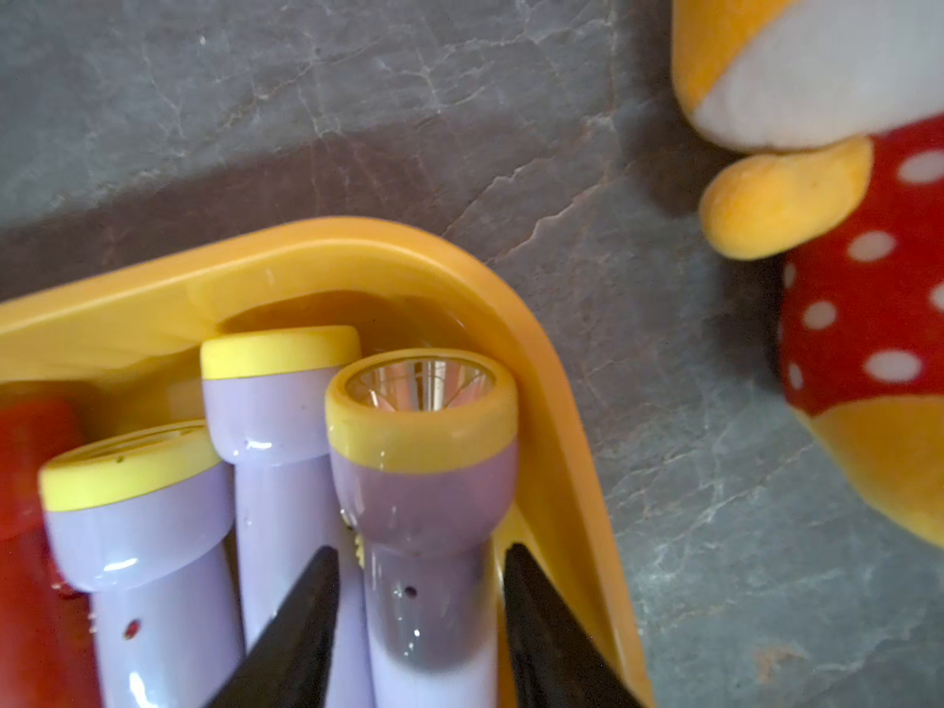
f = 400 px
1. In the gripper frame, where vertically is the orange storage box near (98, 343) compared with the gripper's line of pointing in millimeters? Roughly is fine. Tell me briefly.
About 43 millimetres up.
